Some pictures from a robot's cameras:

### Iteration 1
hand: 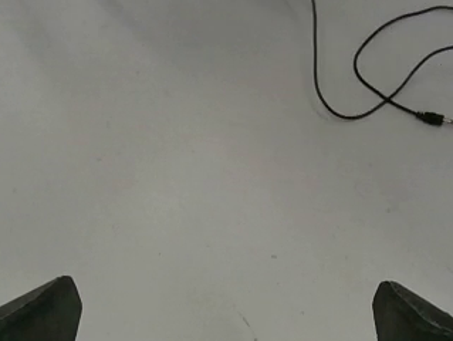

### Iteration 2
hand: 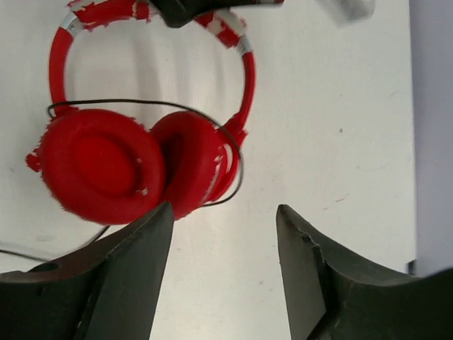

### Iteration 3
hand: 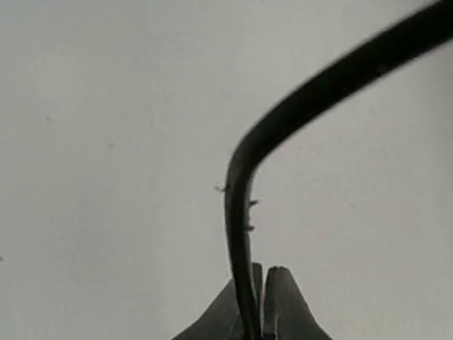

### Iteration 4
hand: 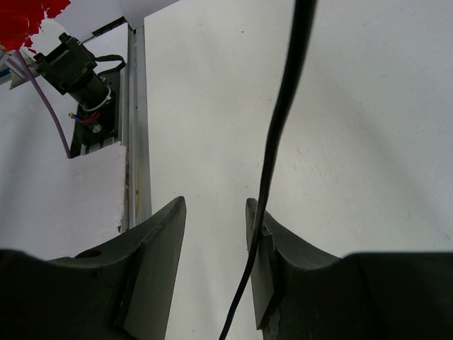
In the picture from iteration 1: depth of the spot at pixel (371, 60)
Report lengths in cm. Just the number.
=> 46.9
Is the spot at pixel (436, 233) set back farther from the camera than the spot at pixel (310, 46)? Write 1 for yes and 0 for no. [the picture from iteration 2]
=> 1
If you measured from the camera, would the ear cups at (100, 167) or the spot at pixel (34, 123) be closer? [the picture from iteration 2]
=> ear cups at (100, 167)
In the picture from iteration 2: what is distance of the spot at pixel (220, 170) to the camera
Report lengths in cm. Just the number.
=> 24.6
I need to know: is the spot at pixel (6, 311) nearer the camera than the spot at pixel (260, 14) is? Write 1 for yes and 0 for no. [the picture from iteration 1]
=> 1
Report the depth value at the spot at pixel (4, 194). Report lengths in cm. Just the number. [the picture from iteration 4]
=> 51.4
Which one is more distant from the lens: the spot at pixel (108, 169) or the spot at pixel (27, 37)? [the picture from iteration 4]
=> spot at pixel (108, 169)
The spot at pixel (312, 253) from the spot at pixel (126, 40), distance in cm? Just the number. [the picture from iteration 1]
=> 25.6
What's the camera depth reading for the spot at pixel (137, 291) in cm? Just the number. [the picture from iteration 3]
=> 33.5
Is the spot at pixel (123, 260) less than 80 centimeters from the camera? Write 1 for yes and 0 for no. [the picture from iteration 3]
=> 1
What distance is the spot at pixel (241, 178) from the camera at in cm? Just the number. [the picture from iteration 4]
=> 35.5
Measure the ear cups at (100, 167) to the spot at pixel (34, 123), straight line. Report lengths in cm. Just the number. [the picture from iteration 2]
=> 11.7
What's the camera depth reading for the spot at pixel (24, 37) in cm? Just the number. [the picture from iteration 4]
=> 12.2
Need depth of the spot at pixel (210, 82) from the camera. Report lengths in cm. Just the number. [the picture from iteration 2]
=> 38.3
